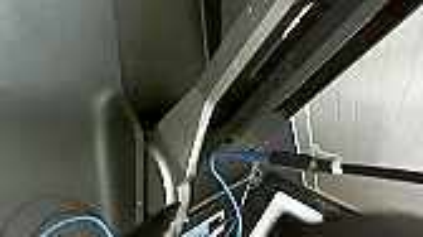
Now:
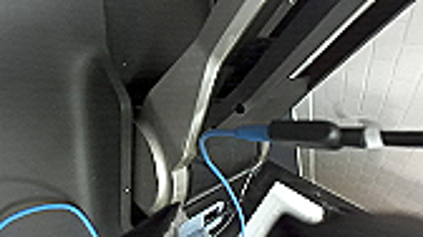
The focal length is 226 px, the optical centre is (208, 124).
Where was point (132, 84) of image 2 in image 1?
[141, 112]
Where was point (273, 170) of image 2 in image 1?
[274, 180]
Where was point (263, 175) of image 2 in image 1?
[265, 185]
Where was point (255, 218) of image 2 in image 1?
[257, 229]
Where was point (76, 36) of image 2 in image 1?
[98, 80]
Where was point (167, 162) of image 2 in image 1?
[172, 178]
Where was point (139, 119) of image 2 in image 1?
[149, 142]
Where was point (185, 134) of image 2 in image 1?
[186, 155]
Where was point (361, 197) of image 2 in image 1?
[365, 203]
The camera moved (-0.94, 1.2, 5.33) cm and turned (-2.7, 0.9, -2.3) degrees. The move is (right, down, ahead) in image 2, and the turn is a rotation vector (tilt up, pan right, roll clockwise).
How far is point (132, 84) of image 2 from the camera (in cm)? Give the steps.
Match in image 1: (141, 112)
Lens distortion: small
Corrected for the turn = (141, 112) rotated by (2.7, -0.9, 2.3) degrees = (138, 98)
Parallax in y = 98 - 84 = 14 px
Pixels from centre = 98 - 124 = -26 px
Depth = (focal length * move down - pixels from centre * move ahead) / parallax = (226 * 1.2 - (-26) * 5.33) / 14 = (271.2 - (-138.58)) / 14 = 409.78 / 14 = 29.3 cm
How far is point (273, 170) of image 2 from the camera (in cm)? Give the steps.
Match in image 1: (274, 180)
Lens distortion: small
Corrected for the turn = (274, 180) rotated by (2.7, -0.9, 2.3) degrees = (267, 171)
Parallax in x = 267 - 273 = -6 px, too small to triangulate
Estimated depth: about 103.5 cm
